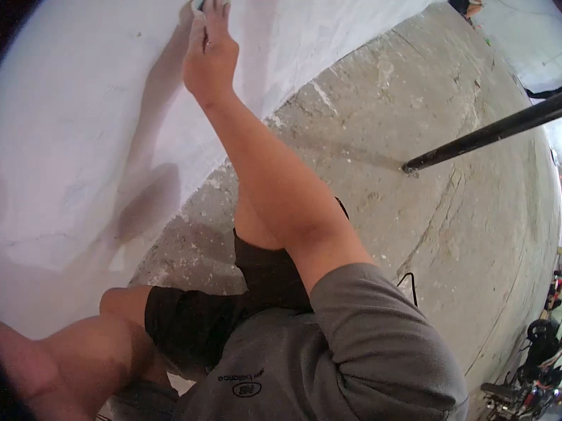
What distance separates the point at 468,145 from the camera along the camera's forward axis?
18.09 inches

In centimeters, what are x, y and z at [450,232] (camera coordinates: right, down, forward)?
(86.0, 11.0, 85.6)

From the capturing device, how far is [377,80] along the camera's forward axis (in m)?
0.89

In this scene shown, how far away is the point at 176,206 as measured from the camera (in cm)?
67.8

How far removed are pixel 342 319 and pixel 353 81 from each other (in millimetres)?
1033

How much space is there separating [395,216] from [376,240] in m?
0.14

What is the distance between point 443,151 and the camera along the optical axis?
1.909 ft

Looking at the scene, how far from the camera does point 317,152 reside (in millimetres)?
805

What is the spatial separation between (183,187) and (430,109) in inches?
50.39

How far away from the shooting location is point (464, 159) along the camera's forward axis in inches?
36.27

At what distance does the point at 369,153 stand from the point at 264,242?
701 mm

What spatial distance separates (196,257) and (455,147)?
0.96 m

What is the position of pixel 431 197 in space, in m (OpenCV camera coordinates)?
(0.712, -0.067, 0.851)

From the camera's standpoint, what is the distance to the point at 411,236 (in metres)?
0.82

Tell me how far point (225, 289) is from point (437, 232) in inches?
38.61

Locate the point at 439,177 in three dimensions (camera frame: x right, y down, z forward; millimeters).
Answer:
(794, -170, 871)

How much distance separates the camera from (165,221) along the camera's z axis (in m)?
0.66

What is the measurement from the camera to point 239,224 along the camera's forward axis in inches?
14.30
